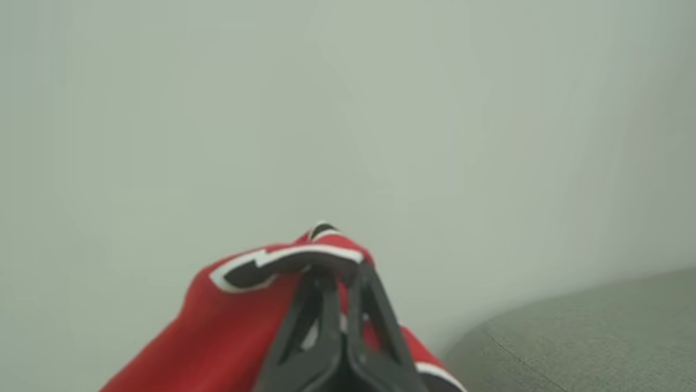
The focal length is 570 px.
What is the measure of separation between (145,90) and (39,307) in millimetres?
211

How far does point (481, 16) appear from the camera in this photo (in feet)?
2.02

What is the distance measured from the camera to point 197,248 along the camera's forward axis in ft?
1.74

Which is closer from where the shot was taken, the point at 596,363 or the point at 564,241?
the point at 596,363

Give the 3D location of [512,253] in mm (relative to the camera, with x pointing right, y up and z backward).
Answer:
(220, -77, -748)

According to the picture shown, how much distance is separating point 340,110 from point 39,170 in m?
0.28

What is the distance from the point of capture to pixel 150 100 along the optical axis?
47.8 cm

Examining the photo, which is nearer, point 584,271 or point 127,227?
point 127,227

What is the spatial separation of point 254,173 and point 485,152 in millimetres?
288

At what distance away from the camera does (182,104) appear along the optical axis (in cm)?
49.1

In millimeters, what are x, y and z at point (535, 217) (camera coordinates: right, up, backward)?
(249, -29, -748)

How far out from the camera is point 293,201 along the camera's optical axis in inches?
22.43

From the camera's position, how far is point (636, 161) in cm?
81.3

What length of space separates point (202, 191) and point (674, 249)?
80.9 centimetres

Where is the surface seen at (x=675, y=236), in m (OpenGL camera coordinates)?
(0.546, -0.068, -0.929)

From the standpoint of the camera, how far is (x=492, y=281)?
0.75 m

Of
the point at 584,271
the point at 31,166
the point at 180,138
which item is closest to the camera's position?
the point at 31,166

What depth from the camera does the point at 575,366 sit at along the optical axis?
585 mm

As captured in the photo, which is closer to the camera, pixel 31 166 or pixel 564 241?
pixel 31 166

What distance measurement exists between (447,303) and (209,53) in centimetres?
42.9

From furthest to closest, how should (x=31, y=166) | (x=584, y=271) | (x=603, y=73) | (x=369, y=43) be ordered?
(x=584, y=271), (x=603, y=73), (x=369, y=43), (x=31, y=166)

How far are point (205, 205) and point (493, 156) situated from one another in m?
0.35

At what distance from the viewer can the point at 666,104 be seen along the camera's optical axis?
804 millimetres
